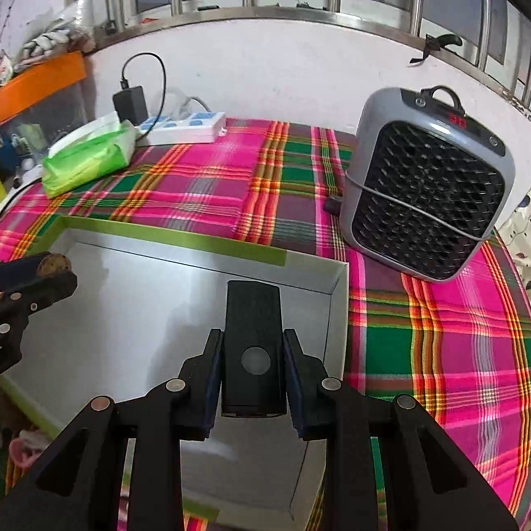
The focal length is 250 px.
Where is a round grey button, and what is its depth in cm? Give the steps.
Location: (256, 361)
Edge pixels: (245, 350), (266, 371)
Size in pixels = sqrt((266 - 245)^2 + (371 - 350)^2) = 30 px
Actual size ≈ 1.3 cm
Distance = focal length * actual size / size in pixels = 250 * 1.3 / 30 = 10.8 cm
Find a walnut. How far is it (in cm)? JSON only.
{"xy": [54, 261], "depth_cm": 12.8}
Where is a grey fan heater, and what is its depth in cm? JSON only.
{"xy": [431, 184], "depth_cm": 11.6}
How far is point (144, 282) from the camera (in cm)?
17.4
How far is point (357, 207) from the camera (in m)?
0.16
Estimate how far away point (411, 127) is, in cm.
10.0
